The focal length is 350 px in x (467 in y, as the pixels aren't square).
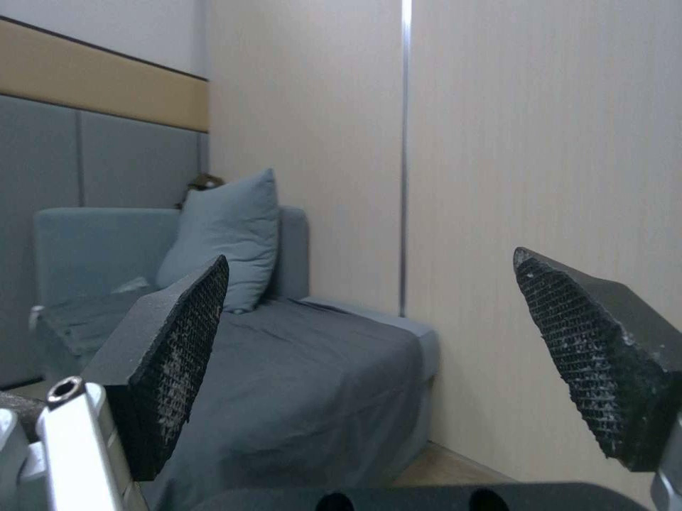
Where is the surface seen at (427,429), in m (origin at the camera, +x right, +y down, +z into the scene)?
(0.248, 0.388, 1.043)

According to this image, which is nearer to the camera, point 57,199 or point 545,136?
point 545,136

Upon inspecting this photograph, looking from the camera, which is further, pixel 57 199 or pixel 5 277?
pixel 57 199

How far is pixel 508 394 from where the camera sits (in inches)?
36.66

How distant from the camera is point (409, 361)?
3.091 feet

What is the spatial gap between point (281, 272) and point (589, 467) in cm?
99.7

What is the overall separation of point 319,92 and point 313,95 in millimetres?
26

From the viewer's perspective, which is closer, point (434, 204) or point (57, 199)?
point (434, 204)

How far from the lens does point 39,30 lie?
149.0 cm

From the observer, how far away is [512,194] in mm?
892

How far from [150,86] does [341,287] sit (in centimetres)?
137.6

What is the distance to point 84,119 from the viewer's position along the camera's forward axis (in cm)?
163.4

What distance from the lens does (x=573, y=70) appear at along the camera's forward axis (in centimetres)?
80.2

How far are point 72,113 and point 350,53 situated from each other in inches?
53.86

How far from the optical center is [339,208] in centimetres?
119.8

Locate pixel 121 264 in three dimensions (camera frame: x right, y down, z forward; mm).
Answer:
(-855, 19, 1318)

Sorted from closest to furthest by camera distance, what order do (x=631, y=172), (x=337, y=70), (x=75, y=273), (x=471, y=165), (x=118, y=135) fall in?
1. (x=631, y=172)
2. (x=471, y=165)
3. (x=337, y=70)
4. (x=75, y=273)
5. (x=118, y=135)

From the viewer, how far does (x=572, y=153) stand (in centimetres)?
81.5

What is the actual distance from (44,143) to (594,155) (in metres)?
2.038

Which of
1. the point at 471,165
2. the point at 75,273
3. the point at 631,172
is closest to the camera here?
the point at 631,172

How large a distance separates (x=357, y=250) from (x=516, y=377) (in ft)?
1.777

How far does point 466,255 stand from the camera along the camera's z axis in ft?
3.174

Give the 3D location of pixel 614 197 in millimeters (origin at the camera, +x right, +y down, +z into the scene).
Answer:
(606, -102, 778)
